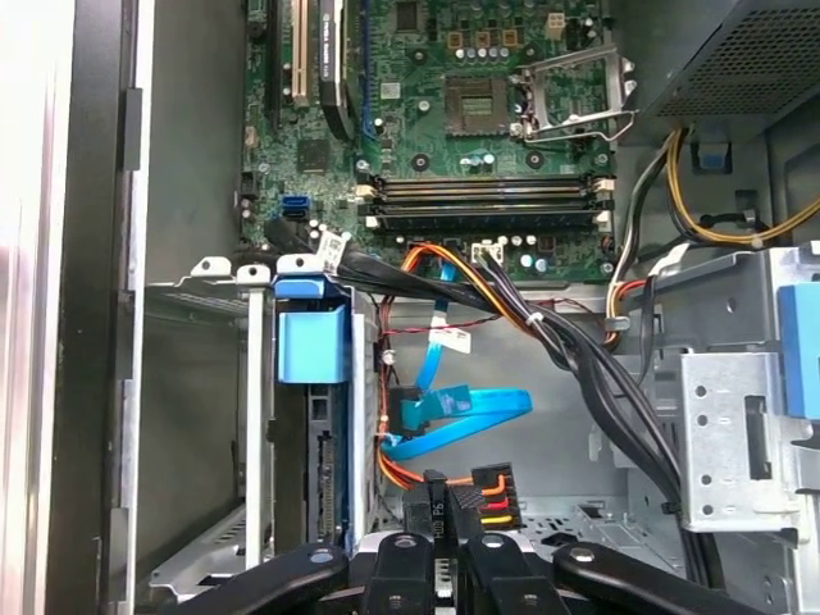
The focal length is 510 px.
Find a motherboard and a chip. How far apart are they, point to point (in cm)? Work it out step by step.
Motherboard: pixel (391, 115), depth ≈ 34.0 cm
Chip: pixel (477, 112), depth ≈ 33.7 cm
Gap across the image ≈ 5.7 cm
Depth gap = 34.0 − 33.7 = 0.3 cm
Total distance = √(gap across the image² + depth gap²) = √(5.7² + 0.3²) = 5.7 cm
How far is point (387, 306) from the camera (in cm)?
27.7
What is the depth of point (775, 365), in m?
0.175
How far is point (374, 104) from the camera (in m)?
0.342
